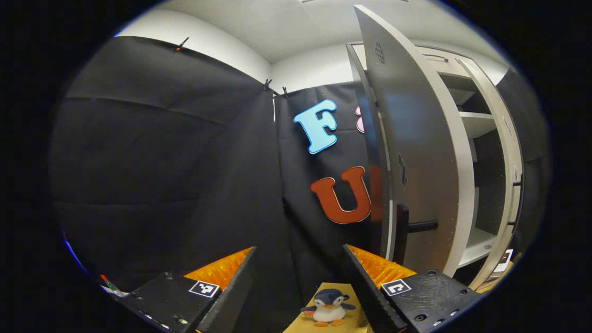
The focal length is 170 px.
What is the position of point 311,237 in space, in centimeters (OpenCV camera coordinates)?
(8.5, 46.8, 90.6)

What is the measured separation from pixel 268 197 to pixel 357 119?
0.669 m

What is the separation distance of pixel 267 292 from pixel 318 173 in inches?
31.99

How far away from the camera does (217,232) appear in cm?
56.1

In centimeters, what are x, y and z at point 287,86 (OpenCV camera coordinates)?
(-8.1, -80.0, 135.2)

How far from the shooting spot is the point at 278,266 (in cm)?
78.9

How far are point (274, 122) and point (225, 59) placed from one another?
0.759 meters

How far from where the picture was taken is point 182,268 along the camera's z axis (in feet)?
1.289

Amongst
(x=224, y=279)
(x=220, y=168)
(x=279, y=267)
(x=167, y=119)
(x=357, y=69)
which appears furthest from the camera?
(x=279, y=267)

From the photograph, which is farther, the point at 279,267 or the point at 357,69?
the point at 279,267

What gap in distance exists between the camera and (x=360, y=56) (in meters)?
0.350

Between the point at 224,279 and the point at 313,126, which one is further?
the point at 313,126

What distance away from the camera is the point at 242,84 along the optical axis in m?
0.748

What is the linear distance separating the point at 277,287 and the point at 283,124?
3.589 ft

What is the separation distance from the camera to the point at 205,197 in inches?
21.82

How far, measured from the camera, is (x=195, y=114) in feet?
1.764

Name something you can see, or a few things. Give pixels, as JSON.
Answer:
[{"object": "penguin plush", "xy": [328, 308]}]

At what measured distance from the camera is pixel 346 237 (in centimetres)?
84.2
